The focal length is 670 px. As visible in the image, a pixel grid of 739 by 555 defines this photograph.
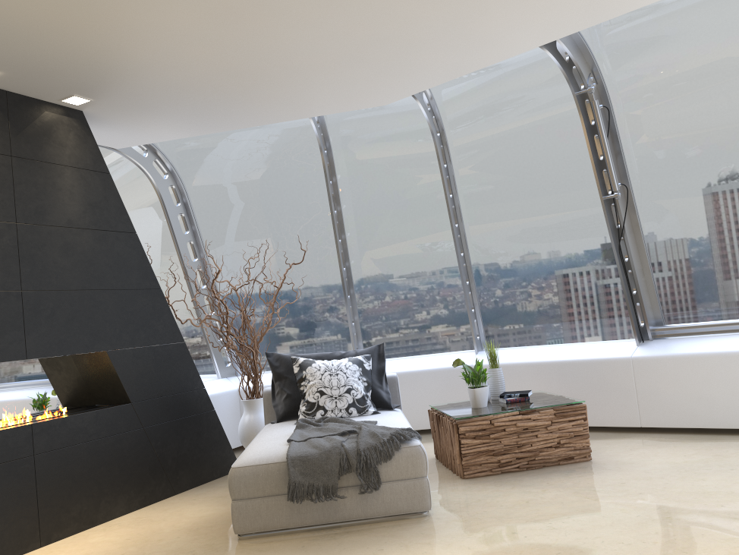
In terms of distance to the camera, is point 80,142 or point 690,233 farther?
point 690,233

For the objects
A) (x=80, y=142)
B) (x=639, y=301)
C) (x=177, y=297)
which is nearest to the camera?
(x=80, y=142)

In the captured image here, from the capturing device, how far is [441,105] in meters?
6.27

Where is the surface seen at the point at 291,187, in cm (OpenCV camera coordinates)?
(-79, -91, 686)

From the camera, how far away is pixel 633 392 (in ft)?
18.1

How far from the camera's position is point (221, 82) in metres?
4.62

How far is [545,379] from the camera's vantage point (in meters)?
6.04

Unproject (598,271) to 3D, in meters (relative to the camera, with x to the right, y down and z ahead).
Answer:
(2.05, -0.05, 6.04)

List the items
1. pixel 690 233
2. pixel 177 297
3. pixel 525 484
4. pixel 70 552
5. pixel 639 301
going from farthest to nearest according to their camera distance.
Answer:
pixel 177 297 → pixel 639 301 → pixel 690 233 → pixel 525 484 → pixel 70 552

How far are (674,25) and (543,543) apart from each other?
3830mm

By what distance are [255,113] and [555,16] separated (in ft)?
7.88

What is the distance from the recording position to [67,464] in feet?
14.4

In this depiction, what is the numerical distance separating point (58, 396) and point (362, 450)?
2.39 metres

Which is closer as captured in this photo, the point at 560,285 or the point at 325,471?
the point at 325,471

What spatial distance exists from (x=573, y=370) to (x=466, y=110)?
8.32 feet

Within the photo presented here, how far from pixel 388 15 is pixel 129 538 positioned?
11.5 feet

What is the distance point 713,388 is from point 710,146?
1855mm

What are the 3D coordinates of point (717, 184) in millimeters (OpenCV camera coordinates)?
(2714, -728, 5243)

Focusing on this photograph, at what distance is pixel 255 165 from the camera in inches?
268

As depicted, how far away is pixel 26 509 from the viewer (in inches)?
162

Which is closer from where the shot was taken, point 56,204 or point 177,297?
point 56,204

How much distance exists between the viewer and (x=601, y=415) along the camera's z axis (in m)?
5.71

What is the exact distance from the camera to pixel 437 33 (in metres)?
4.22
